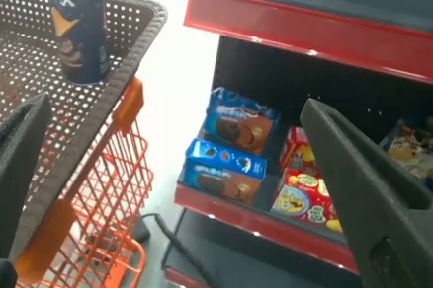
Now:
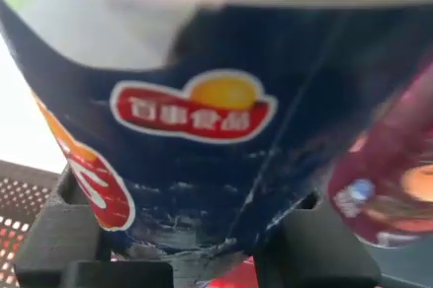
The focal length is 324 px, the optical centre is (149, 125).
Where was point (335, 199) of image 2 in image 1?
out of view
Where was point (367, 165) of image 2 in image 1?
out of view
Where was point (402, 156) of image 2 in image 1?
out of view
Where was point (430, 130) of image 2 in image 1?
out of view
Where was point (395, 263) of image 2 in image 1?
out of view
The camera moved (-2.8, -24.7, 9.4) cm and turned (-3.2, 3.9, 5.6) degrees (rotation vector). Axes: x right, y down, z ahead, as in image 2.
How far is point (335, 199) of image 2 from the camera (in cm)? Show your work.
Same point in image 1: out of view, so can't triangulate
Depth ≈ 22.7 cm
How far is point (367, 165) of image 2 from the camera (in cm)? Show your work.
Same point in image 1: out of view, so can't triangulate
Depth ≈ 19.3 cm
